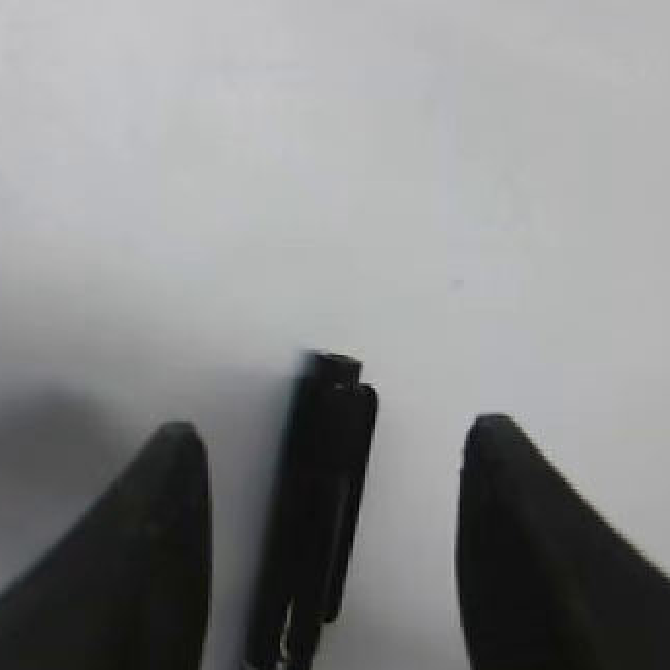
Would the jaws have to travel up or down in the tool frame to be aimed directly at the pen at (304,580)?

Down.

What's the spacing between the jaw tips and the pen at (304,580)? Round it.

Approximately 4 cm.

